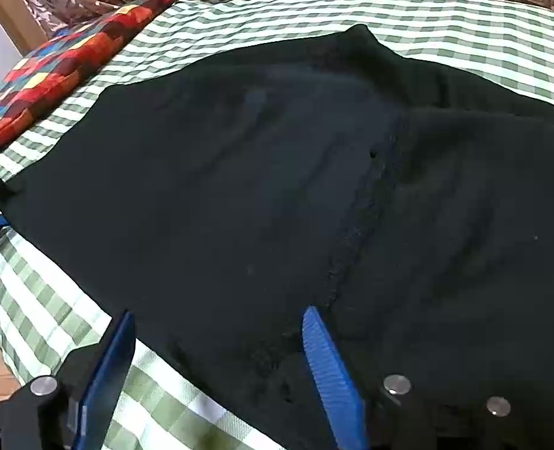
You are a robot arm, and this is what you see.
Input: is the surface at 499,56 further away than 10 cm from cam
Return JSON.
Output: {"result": true}
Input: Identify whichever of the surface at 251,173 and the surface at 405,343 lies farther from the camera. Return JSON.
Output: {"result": "surface at 251,173"}
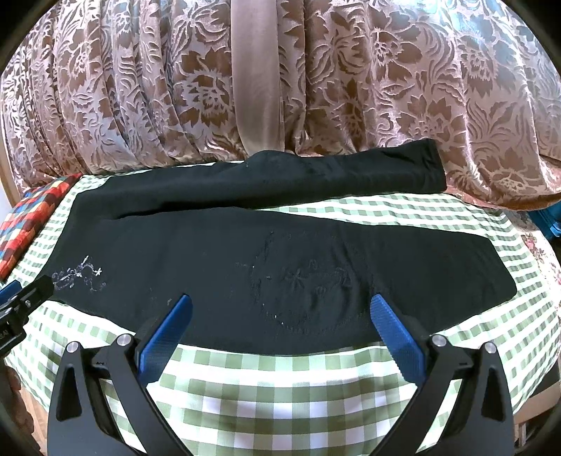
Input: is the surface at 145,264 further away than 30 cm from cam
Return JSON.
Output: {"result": false}
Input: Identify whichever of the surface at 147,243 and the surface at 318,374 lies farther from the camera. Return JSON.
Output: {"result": "surface at 147,243"}
